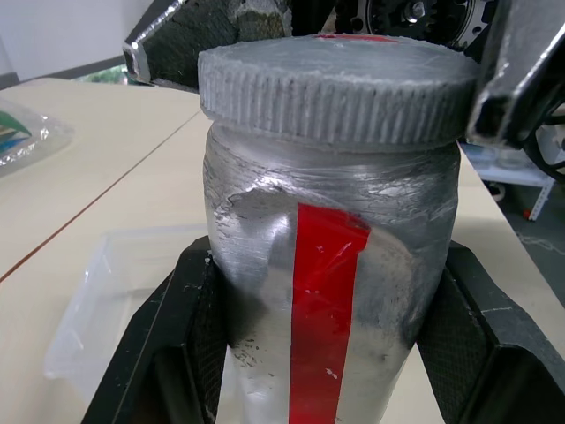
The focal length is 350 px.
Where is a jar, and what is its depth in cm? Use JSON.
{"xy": [331, 291], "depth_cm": 6.2}
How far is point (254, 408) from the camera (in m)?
0.087
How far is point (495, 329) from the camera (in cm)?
5.7
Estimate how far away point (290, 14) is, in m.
0.073
